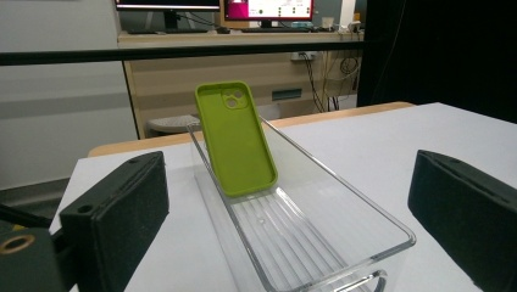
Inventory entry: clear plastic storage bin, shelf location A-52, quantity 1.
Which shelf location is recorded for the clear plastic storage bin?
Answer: The recorded shelf location is A-52.
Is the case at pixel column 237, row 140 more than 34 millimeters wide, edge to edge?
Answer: yes
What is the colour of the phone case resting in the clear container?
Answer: Green
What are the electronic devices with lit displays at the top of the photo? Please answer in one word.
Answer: Monitors
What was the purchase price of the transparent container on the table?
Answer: The photo cannot show that.
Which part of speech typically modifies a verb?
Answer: An adverb
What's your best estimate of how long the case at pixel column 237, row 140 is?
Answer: 154 millimeters
